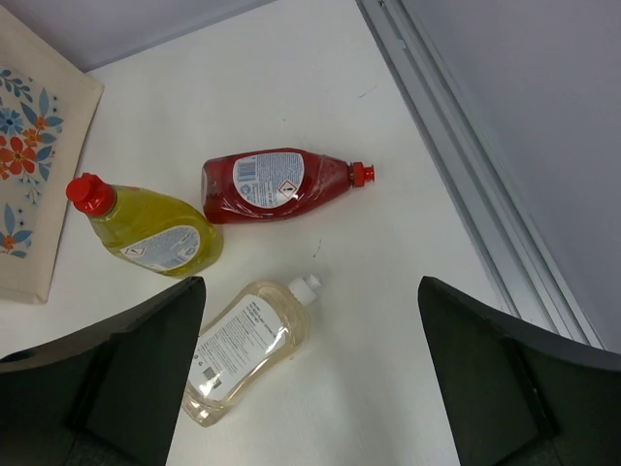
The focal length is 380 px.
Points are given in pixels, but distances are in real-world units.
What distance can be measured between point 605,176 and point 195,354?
0.432 metres

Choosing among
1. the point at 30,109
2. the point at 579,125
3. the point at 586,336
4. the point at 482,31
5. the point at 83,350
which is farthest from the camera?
the point at 30,109

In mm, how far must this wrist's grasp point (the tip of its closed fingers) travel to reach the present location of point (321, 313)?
300

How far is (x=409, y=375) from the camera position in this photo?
16.09 inches

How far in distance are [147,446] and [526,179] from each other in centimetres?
47.4

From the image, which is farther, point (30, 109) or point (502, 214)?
point (30, 109)

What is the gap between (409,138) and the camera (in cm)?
49.1

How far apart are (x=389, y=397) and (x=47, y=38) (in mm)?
693

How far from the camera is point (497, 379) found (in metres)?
0.087

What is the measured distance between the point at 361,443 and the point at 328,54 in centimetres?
50.4

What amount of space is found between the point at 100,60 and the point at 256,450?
628mm

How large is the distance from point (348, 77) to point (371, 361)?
0.379 m

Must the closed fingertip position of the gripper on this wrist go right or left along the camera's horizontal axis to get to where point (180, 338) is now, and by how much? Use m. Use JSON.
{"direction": "left", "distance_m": 0.042}

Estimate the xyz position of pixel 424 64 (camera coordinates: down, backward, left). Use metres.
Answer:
(-0.245, -0.537, -0.157)

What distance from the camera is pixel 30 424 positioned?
60 mm

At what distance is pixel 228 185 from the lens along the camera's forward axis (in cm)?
45.0

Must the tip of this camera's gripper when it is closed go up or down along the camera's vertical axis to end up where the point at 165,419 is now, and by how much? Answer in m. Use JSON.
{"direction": "down", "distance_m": 0.035}

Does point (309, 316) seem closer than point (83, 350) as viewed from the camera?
No

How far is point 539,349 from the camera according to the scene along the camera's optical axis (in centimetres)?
7.7

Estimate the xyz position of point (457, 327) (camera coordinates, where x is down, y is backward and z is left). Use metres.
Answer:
(0.026, -0.111, -0.042)

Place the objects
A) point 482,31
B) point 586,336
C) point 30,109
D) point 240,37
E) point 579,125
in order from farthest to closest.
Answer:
point 240,37 > point 30,109 > point 482,31 > point 586,336 > point 579,125

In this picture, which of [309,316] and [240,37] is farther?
[240,37]

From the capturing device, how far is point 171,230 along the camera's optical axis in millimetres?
378

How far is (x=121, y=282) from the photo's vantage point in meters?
0.486

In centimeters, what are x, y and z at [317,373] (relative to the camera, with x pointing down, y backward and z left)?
(15.1, -42.2, -0.4)

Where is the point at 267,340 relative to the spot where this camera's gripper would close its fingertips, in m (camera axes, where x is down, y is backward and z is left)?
(0.087, -0.244, 0.047)

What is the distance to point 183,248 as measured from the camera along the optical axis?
1.352 ft
